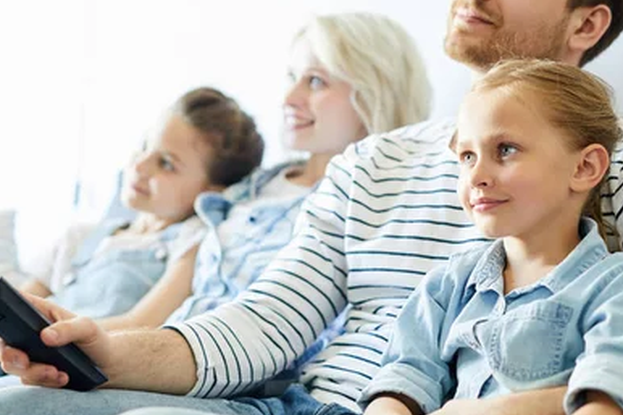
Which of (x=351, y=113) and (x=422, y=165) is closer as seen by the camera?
(x=422, y=165)

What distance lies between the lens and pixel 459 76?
1.97 meters

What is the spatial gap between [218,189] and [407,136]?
67cm

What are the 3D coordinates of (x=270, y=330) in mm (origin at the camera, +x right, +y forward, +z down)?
(-54, 1318, 161)

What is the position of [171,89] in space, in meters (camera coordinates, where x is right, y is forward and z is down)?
(-0.35, 2.51, -0.30)

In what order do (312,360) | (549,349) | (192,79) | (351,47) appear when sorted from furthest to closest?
1. (192,79)
2. (351,47)
3. (312,360)
4. (549,349)

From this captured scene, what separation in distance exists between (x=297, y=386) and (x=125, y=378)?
0.26 metres

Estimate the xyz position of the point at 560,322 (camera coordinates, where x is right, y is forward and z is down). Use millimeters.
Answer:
(255, 1044, 118)

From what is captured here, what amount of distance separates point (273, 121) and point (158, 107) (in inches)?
15.3

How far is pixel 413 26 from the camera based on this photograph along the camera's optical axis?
80.2 inches

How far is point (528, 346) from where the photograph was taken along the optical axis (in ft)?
3.44

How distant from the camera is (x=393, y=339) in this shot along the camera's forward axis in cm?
119

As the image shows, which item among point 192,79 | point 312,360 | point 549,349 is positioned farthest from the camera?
point 192,79

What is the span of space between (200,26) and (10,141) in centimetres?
69

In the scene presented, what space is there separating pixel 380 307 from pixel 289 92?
0.68 m

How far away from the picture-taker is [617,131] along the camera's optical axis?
1.16 meters

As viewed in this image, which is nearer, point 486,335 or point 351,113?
point 486,335

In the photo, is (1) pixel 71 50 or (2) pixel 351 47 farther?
(1) pixel 71 50

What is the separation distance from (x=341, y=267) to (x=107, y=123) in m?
1.40

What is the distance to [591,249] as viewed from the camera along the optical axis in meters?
1.10

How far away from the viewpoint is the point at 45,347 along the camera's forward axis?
1088 millimetres

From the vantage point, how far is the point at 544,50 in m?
1.41

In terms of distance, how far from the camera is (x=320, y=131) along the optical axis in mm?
1890
